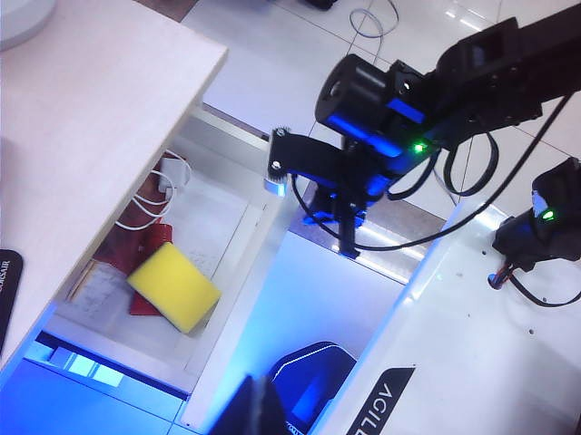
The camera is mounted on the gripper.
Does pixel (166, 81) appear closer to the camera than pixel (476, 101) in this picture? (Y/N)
N
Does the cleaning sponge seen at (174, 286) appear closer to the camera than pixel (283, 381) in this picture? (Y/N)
Y
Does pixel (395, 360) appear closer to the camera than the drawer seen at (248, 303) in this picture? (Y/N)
Y
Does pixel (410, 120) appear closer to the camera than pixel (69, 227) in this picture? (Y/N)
Y
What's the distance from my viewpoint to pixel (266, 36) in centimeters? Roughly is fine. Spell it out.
one hundred sixty-five centimetres
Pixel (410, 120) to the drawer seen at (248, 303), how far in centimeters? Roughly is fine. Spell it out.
thirty-one centimetres
